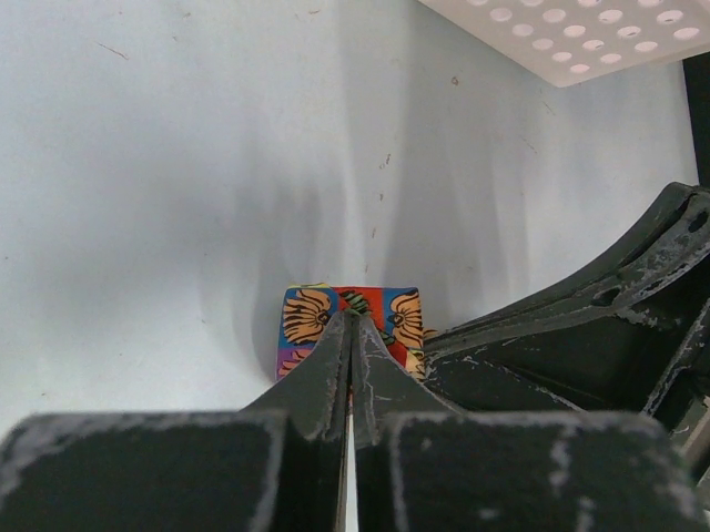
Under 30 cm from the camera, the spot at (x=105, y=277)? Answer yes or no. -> Yes.
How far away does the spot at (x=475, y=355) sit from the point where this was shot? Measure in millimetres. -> It's 171 mm away.
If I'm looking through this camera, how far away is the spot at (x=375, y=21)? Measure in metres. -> Around 0.194 m.
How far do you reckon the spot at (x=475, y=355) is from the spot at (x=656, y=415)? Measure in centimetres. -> About 5.7 cm.
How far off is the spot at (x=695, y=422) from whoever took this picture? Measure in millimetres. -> 133 mm, roughly.
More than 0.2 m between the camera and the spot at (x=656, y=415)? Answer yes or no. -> No.
